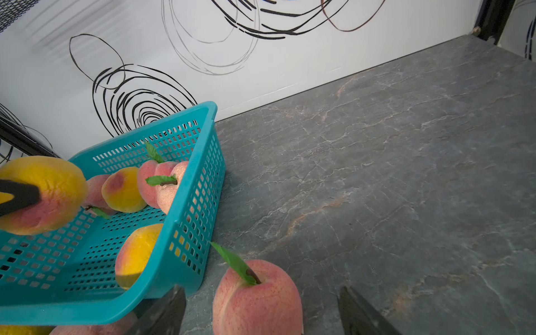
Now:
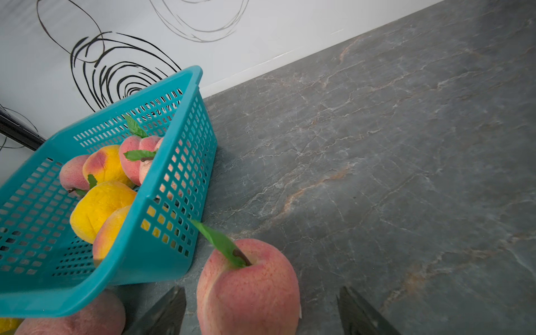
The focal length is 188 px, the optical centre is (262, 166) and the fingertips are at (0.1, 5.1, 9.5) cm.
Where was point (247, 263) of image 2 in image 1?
[257, 281]
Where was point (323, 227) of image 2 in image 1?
[322, 250]
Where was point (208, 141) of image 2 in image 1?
[219, 167]
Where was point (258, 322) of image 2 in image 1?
[268, 332]
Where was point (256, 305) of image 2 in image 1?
[266, 318]
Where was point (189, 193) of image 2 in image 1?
[203, 215]
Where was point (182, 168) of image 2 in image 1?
[199, 193]
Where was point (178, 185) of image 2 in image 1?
[195, 209]
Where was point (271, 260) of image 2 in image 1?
[278, 279]
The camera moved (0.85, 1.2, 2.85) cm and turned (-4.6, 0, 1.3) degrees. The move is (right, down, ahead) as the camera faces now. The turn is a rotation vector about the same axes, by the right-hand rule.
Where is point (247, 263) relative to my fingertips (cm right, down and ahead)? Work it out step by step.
Same point in image 1: (257, 281)
Lens distortion: small
Corrected for the turn = (257, 281) rotated by (4.6, 0, -1.3) degrees = (260, 261)
Shift in x = 260 - 247 = 13 px
Pixels from centre = 260 - 262 = -2 px
Depth = (focal length * move right - pixels from centre * move ahead) / shift = (188 * 0.85 - (-2) * 2.85) / 13 = (159.8 - (-5.7)) / 13 = 165.5 / 13 = 12.7 cm
Right of the camera ~ -1.0 cm
Down from the camera ~ 6.2 cm
From the fingertips = (right, down, depth) - fingertips = (-1.0, 6.2, 12.7) - (0.1, 5.1, 9.5) = (-1.1, 1.1, 3.2) cm
Between the fingers? no
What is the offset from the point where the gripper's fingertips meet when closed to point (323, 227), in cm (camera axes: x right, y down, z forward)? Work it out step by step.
Same point in image 1: (322, 250)
Lens distortion: small
Corrected for the turn = (322, 250) rotated by (4.6, 0, -1.3) degrees = (322, 231)
Shift in y = 231 - 227 = 4 px, too small to triangulate
Depth ~ 17.8 cm
Right of the camera ~ 5.8 cm
Down from the camera ~ 5.4 cm
From the fingertips = (right, down, depth) - fingertips = (5.8, 5.4, 17.8) - (0.1, 5.1, 9.5) = (5.7, 0.3, 8.3) cm
Between the fingers? no
